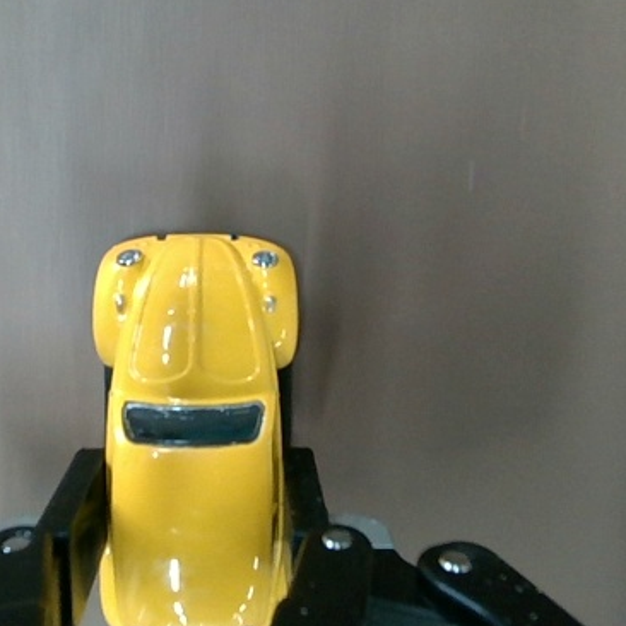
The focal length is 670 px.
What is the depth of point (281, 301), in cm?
15.1
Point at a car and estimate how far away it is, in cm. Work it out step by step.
Location: (192, 310)
Edge pixels: (106, 435), (283, 435)
Size in pixels = 283 - 106 = 177 px
Real size: about 3.8 cm
Depth = focal length * real size / size in pixels = 670 * 3.8 / 177 = 14.4 cm
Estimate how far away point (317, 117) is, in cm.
16.2
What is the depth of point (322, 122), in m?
0.16
